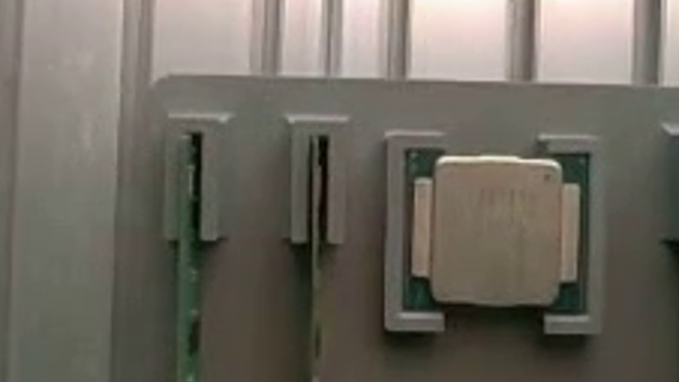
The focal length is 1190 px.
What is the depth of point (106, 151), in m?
0.365
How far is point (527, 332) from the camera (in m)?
0.359
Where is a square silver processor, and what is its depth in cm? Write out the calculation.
Position in the image: (491, 230)
Edges: (492, 157), (492, 305)
Size in the image = 305 - 157 = 148 px
True size ~ 4.3 cm
Distance from the camera = focal length * true size / size in the image = 1190 * 4.3 / 148 = 34.6 cm
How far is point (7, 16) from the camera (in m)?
0.369
